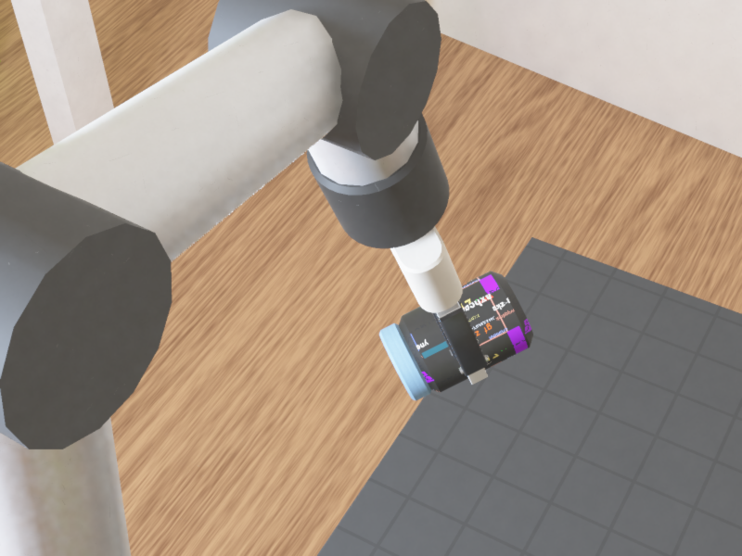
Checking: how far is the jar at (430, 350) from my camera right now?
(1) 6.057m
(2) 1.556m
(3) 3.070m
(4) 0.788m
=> 4
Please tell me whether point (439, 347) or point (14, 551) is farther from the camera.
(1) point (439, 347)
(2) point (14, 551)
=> 1
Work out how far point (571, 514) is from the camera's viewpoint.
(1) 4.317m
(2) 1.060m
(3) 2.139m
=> 2
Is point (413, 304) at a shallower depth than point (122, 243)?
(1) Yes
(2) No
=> 2
